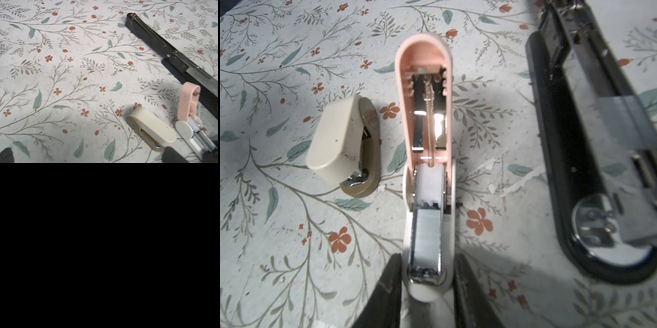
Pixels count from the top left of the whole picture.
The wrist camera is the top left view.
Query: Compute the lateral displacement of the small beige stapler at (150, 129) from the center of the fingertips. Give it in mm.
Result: Right by 90 mm.
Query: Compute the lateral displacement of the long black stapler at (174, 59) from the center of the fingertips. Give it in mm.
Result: Right by 177 mm.
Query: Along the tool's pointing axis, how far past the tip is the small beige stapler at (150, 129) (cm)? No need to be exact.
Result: 9 cm.
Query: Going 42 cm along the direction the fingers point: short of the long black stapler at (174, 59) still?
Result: No.
